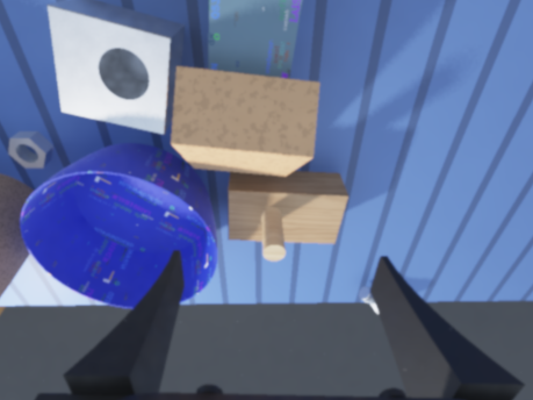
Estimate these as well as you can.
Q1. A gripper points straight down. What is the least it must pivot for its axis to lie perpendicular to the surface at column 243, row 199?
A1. 0°

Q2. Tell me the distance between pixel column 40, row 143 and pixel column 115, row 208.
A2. 0.078 meters

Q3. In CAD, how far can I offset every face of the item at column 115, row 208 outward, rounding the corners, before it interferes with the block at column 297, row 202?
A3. 0.010 meters

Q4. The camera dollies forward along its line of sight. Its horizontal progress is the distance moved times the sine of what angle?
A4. 36°

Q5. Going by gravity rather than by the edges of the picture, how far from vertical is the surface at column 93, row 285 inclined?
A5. 7°

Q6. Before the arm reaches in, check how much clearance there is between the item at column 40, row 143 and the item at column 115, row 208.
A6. 0.019 meters

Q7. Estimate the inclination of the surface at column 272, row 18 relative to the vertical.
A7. 90°

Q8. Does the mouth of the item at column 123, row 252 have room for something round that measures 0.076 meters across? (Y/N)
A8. Y

